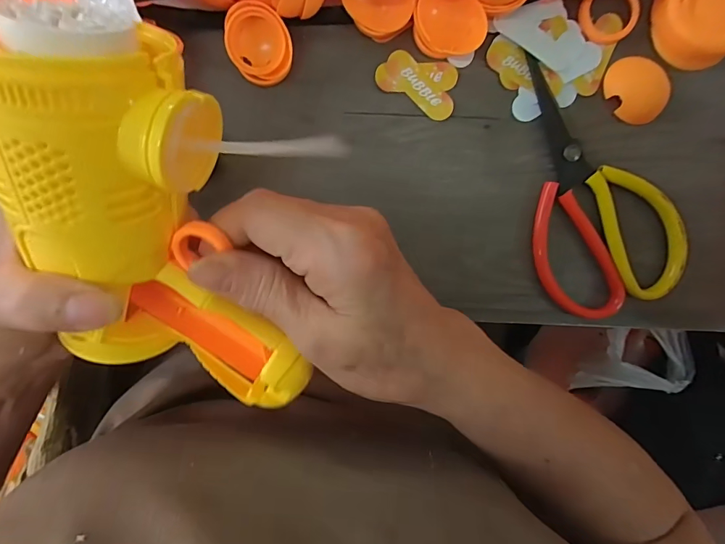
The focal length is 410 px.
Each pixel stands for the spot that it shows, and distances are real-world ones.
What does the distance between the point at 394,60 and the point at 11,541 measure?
0.298 meters

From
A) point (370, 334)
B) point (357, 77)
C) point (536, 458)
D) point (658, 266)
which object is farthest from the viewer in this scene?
point (658, 266)

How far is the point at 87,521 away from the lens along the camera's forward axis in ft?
0.464

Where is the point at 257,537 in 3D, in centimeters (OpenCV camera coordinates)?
(-3.8, 9.5, 14.3)

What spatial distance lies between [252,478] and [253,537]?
23mm

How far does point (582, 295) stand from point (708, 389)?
0.367m

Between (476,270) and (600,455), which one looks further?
(476,270)

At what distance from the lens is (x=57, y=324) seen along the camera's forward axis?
0.132 metres

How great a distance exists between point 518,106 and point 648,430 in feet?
1.793

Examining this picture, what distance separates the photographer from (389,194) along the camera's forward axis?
0.267 meters

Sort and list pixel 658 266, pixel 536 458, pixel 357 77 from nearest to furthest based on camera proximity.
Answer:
pixel 536 458 < pixel 357 77 < pixel 658 266

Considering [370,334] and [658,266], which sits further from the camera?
[658,266]

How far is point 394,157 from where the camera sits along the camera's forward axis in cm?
26.4

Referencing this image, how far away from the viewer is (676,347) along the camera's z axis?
1.498 ft

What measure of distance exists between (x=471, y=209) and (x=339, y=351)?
0.165m

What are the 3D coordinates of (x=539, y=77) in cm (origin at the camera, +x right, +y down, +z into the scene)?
(11.1, -12.4, 26.6)

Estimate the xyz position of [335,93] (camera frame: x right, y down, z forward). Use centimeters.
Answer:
(-1.8, -11.3, 25.6)

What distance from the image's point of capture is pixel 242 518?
5.83 inches

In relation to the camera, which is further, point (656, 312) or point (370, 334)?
point (656, 312)

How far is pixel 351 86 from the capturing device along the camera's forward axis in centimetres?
25.6

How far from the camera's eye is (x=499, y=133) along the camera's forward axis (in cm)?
26.9

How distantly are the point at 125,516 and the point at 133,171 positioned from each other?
12.4cm

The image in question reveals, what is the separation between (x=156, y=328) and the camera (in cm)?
17.5
